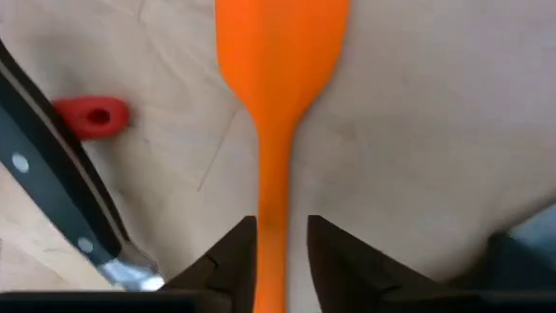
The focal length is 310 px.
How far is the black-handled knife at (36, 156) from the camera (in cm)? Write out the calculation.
Real span ≈ 2.4 cm
Edges: (12, 175), (70, 131)
Span in pixels = sqrt((70 - 12)^2 + (175 - 131)^2) = 73 px
Distance = focal length * real span / span in pixels = 310 * 2.4 / 73 = 10.2 cm
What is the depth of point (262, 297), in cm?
12.6
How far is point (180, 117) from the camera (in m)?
0.114
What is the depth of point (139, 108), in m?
0.117
